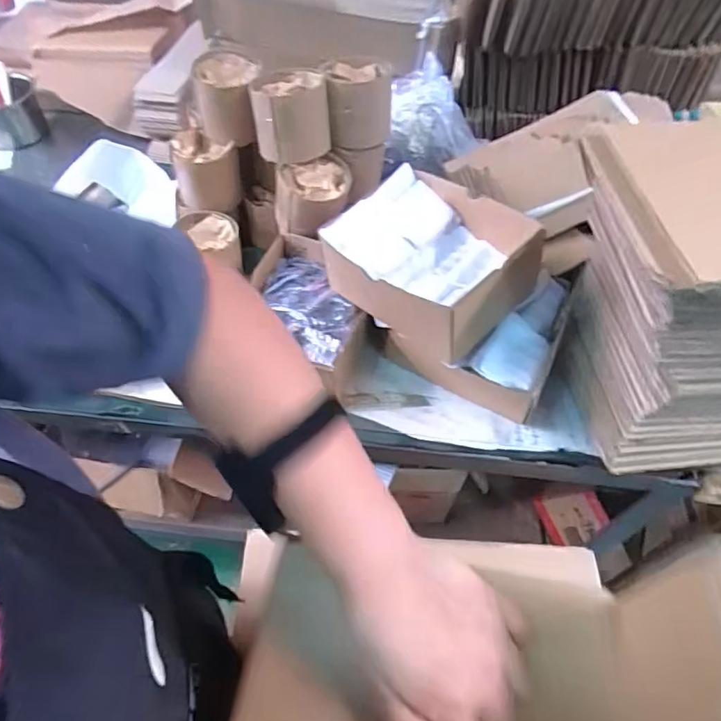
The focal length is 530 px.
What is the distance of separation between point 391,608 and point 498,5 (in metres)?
0.783

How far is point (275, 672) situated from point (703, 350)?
0.443 meters

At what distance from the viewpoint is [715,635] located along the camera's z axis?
11.20 inches

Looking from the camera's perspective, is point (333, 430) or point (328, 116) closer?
point (333, 430)

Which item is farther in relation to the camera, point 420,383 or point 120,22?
point 120,22

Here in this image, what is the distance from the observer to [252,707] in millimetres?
318

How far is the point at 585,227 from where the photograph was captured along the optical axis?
2.239ft

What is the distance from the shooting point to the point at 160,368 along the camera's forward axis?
281 mm

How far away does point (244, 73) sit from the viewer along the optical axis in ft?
2.275

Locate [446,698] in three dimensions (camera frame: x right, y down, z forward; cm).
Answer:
(4.3, 17.4, 27.3)

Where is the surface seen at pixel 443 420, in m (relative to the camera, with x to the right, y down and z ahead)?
(0.099, 0.074, 0.659)

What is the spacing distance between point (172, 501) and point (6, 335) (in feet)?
2.531

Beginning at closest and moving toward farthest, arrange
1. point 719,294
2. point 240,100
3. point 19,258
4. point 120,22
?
1. point 19,258
2. point 719,294
3. point 240,100
4. point 120,22

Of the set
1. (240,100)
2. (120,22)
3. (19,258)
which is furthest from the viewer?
(120,22)

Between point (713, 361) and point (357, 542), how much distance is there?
0.397 metres

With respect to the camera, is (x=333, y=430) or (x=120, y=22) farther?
(x=120, y=22)

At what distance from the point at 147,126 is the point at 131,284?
81.5 cm

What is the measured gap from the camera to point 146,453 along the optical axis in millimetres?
836

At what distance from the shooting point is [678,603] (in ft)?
0.999

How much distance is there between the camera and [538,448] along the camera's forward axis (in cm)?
63.2

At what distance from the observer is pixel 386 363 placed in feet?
2.280

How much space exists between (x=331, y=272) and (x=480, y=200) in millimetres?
187

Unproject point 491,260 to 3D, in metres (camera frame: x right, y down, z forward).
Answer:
(0.148, -0.114, 0.622)
